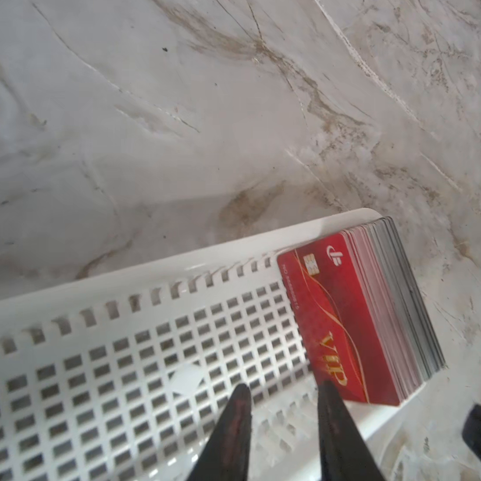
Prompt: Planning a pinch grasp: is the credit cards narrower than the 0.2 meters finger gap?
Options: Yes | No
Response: Yes

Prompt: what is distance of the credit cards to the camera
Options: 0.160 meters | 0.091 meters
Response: 0.160 meters

